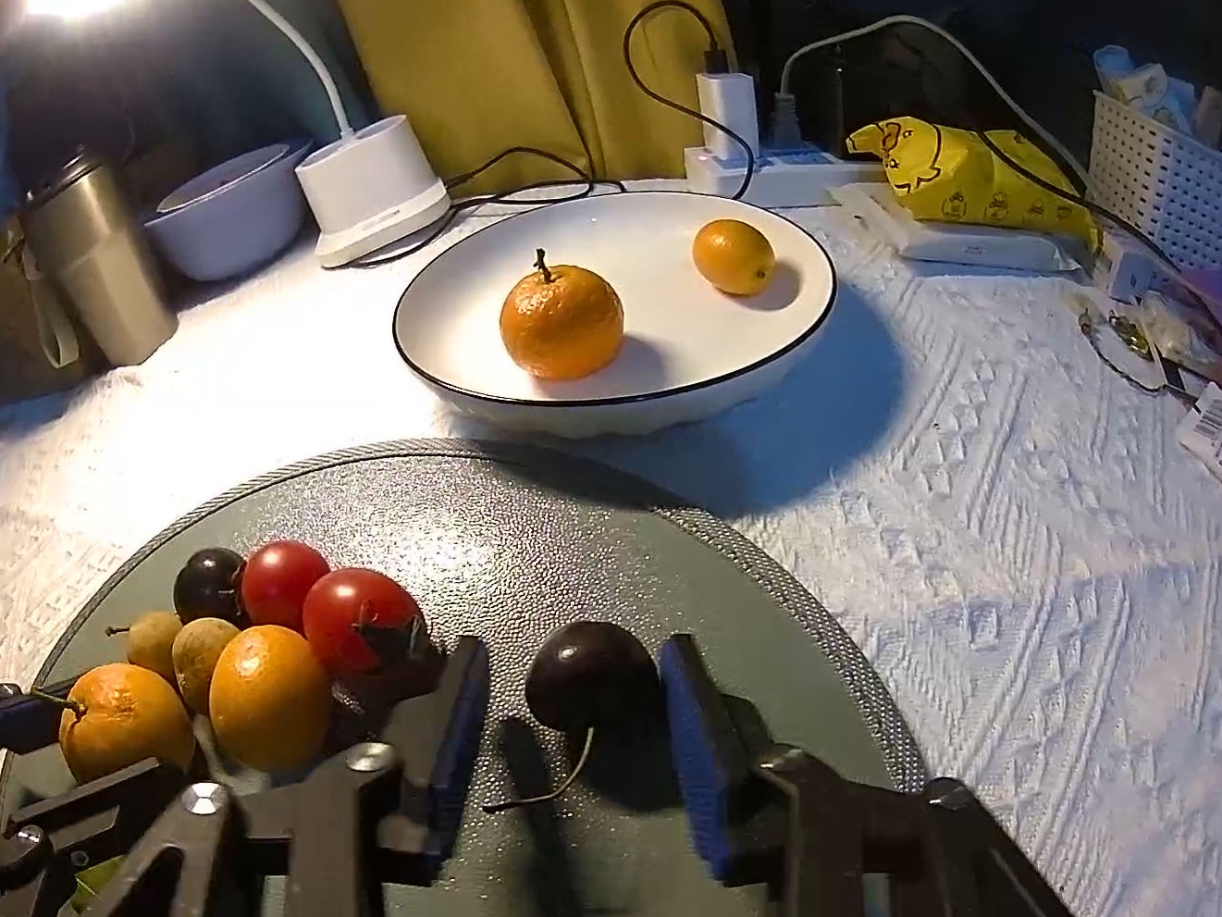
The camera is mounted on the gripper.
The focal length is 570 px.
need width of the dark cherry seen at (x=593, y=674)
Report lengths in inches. 1.1 in
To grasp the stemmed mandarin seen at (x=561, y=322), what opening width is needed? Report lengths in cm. 4.3 cm
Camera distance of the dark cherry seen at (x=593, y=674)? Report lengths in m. 0.110 m
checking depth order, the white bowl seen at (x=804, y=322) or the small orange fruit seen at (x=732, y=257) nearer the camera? the white bowl
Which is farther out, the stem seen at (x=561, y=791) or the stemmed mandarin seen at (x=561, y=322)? the stemmed mandarin
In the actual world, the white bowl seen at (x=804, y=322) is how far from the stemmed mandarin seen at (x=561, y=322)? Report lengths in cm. 8.4 cm
